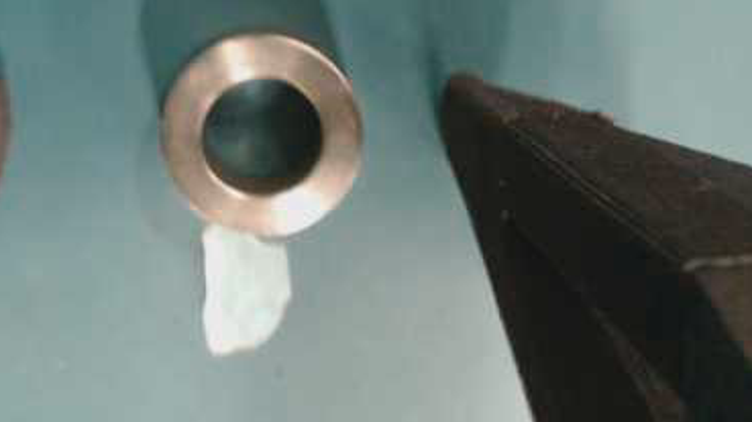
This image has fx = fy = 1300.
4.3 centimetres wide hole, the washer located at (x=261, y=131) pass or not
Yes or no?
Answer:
yes
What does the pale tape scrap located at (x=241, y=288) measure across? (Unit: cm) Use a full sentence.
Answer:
The real width of the pale tape scrap located at (x=241, y=288) is roughly 1.0 centimetres.
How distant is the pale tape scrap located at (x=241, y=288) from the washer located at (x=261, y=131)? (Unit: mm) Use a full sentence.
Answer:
Measured point to point, the washer located at (x=261, y=131) and the pale tape scrap located at (x=241, y=288) are 20 millimetres apart.
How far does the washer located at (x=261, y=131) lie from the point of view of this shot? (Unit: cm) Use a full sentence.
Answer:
In camera coordinates, the washer located at (x=261, y=131) has a depth of 15.1 centimetres.
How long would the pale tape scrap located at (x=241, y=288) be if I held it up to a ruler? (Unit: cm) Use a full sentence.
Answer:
The longest measurement of the pale tape scrap located at (x=241, y=288) is around 1.5 centimetres.
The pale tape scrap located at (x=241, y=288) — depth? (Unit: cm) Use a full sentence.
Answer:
The pale tape scrap located at (x=241, y=288) has a depth from the camera of 15.5 centimetres.
